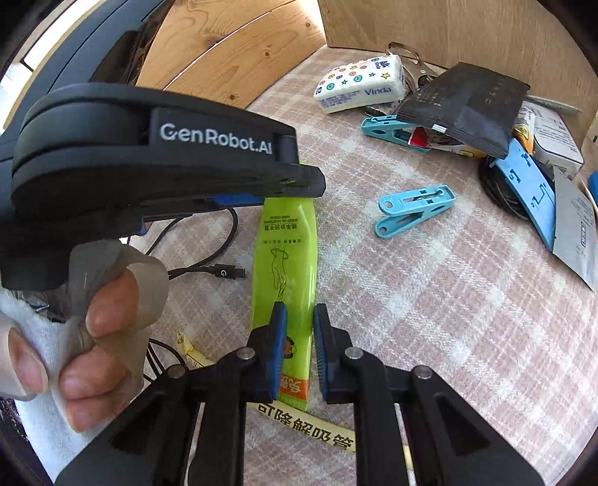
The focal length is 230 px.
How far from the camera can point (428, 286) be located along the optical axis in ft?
0.370

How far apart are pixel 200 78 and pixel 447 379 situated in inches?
13.10

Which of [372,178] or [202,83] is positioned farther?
[202,83]

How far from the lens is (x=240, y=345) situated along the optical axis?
0.143 meters

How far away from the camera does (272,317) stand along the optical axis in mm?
104

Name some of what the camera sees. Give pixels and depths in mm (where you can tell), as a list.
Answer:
- black USB cable (224, 273)
- yellow straw wrapper (306, 426): 104 mm

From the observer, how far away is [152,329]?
0.181 metres

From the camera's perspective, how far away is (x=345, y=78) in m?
0.142

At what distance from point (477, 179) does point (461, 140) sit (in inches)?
1.54

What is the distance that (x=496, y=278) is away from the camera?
9.6cm

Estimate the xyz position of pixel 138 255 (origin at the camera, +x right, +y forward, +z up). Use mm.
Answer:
(-62, 72, -3)

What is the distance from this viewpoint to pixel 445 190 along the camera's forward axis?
11.6 centimetres

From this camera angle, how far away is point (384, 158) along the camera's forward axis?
14.7 cm

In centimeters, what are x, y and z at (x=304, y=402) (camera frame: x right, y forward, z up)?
(0.3, 11.2, -8.9)

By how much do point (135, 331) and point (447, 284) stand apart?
0.499 ft

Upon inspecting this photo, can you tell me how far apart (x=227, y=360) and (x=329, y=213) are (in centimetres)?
10.9

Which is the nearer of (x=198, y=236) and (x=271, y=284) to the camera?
(x=271, y=284)

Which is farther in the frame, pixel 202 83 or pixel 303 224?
pixel 202 83
